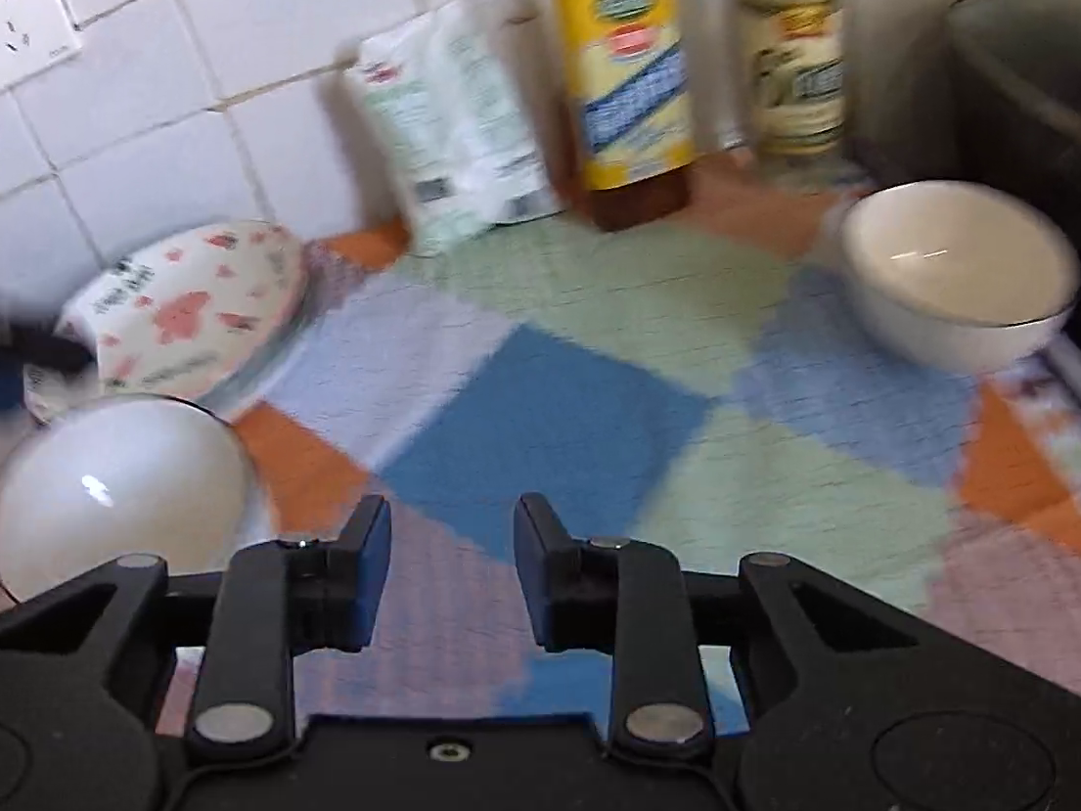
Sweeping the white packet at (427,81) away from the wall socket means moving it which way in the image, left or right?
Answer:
right
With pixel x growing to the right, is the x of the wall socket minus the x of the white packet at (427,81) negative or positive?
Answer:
negative
